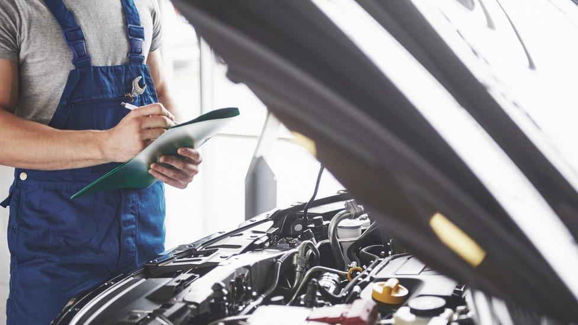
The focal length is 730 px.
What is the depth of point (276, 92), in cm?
107.8
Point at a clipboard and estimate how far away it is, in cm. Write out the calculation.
Location: (159, 148)
Edge pixels: (70, 198), (237, 108)
Size in the image = √((237 - 70)² + (198 - 108)²) = 190 px
True size ≈ 36.1 cm
Distance from the camera = focal length · true size / size in the image = 730 · 36.1 / 190 = 138.7 cm
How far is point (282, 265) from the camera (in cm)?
157.5
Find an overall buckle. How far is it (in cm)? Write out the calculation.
Location: (77, 46)
Edge pixels: (71, 28), (84, 66)
Size in the image = √((84 - 71)² + (66 - 28)²) = 40 px
True size ≈ 8.5 cm
Distance from the camera = focal length · true size / size in the image = 730 · 8.5 / 40 = 155.1 cm
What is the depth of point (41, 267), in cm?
155.9
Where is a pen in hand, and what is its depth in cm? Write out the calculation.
Location: (135, 107)
Edge pixels: (120, 103), (178, 124)
Size in the image = √((178 - 120)² + (124 - 103)²) = 62 px
True size ≈ 12.9 cm
Distance from the camera = focal length · true size / size in the image = 730 · 12.9 / 62 = 151.9 cm
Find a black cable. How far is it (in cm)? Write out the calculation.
Location: (312, 198)
Edge pixels: (301, 229), (323, 165)
Size in the image = √((323 - 301)² + (229 - 165)²) = 68 px
True size ≈ 16.7 cm
Distance from the camera = focal length · true size / size in the image = 730 · 16.7 / 68 = 179.3 cm
